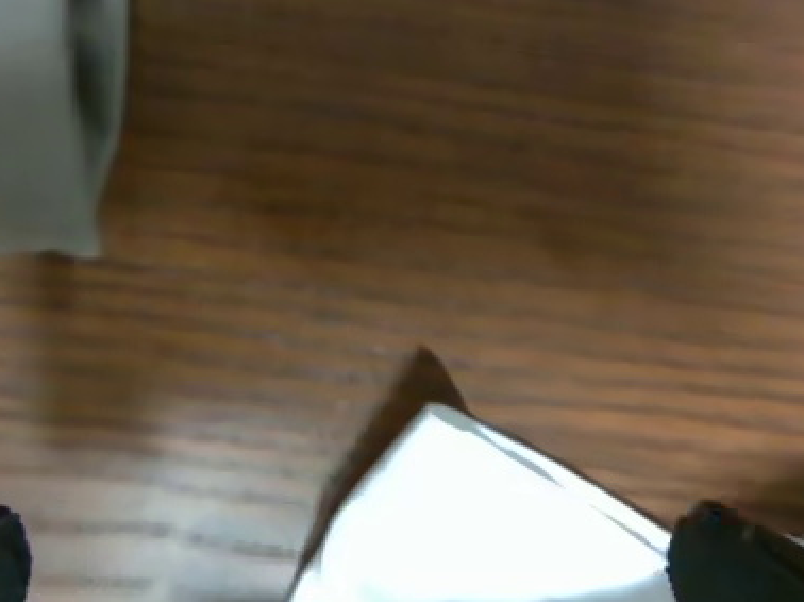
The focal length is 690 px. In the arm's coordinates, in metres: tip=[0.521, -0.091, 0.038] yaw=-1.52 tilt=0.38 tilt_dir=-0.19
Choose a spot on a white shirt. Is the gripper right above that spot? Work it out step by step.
White shirt: at (486, 554)
Where the gripper would land: (326, 449)
Gap right in the image ≈ 0.032 m
Gap up in the image ≈ -0.022 m
Image right, in the arm's axes = (cos(yaw), sin(yaw)) = (cos(-1.52), sin(-1.52)) = (0.051, -0.999)
Image up, in the arm's axes = (-sin(yaw), cos(yaw)) = (0.999, 0.051)
Move = gap right · image right + gap up · image up = 0.032 · (0.051, -0.999) + (-0.022) · (0.999, 0.051) = (-0.020, -0.033) m
Target = tip + move = (0.521, -0.091) + (-0.020, -0.033) = (0.501, -0.124) m
Length of the move = √((-0.020)² + (-0.033)²) = 0.039 m
Lined up (within 0.02 m)? 0.039 ≥ 0.02, so no
